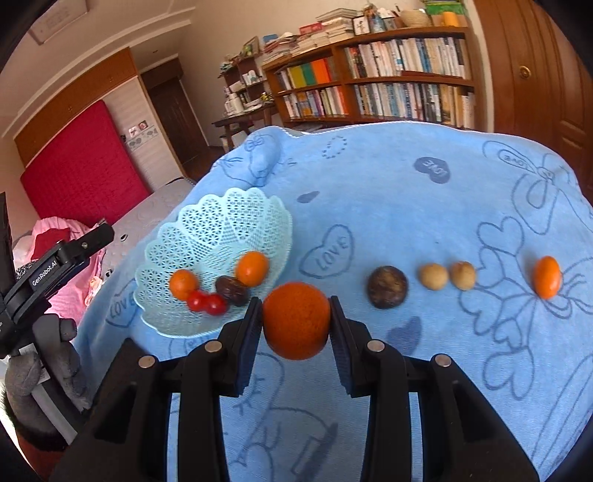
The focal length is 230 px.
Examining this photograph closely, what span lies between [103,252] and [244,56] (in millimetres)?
2355

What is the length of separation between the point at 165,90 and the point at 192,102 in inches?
31.58

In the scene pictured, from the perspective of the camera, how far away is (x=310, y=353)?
0.099 meters

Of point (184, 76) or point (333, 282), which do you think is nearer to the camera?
point (333, 282)

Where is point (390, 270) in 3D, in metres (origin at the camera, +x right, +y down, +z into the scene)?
(0.087, 0.024, 0.192)

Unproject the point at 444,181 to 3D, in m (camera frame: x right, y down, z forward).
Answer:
(0.225, -0.094, 0.278)

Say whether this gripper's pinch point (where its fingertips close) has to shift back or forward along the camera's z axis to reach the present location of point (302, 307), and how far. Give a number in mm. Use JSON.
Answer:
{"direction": "back", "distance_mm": 32}

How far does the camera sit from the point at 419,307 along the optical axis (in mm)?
179

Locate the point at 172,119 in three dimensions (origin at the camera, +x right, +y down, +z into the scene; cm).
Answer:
(-285.9, -294.7, 423.5)

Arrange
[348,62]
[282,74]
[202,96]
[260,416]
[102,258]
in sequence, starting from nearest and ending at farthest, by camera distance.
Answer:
[260,416] → [348,62] → [102,258] → [282,74] → [202,96]

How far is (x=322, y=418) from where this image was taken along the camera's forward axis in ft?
0.455

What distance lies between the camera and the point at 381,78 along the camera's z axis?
94.5 cm

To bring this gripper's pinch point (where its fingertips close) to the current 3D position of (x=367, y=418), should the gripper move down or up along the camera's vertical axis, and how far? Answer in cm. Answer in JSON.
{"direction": "down", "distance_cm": 9.4}

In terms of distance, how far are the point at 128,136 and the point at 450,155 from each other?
3.816 meters

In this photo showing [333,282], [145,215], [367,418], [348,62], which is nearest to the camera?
[367,418]

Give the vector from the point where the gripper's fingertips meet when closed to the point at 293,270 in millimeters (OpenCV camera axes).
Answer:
(-2, -7, 126)

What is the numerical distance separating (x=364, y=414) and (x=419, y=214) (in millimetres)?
230

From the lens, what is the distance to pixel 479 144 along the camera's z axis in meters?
0.303

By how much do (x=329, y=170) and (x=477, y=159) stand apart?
28.2 centimetres

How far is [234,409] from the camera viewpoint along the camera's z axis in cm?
15.8

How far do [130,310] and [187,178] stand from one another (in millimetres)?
2247

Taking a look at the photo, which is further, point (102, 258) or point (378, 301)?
point (102, 258)

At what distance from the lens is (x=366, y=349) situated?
0.072 meters

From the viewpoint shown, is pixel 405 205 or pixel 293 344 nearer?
pixel 293 344

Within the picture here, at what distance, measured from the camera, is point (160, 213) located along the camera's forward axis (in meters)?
1.544

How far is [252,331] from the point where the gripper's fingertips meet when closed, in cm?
4.5

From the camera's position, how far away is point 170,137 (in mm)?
4330
